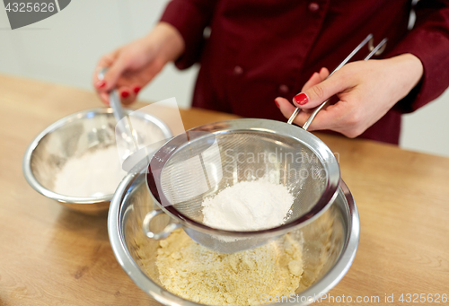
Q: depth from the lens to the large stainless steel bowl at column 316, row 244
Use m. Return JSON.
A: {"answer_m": 0.494}
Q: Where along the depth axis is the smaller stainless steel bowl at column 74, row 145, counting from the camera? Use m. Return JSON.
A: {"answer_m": 0.624}
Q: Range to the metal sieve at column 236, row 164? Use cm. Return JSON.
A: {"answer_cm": 52.9}
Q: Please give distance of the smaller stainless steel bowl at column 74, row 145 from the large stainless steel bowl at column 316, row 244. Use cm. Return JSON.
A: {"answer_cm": 32.3}
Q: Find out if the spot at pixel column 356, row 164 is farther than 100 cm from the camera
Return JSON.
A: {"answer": false}
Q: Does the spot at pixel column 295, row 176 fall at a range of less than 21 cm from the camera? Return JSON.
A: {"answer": false}
